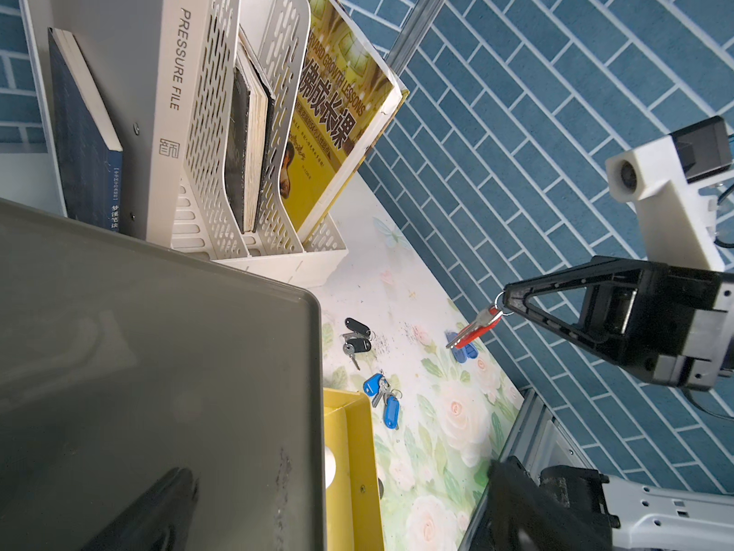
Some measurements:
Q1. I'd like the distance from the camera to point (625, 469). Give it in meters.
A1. 0.670

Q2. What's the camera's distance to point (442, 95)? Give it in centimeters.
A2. 71.0

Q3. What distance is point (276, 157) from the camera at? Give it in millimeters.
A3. 446

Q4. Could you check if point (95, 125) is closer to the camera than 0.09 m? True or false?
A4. False.

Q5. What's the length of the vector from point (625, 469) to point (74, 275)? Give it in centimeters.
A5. 94.1

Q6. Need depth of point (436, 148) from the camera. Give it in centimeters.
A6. 74.0

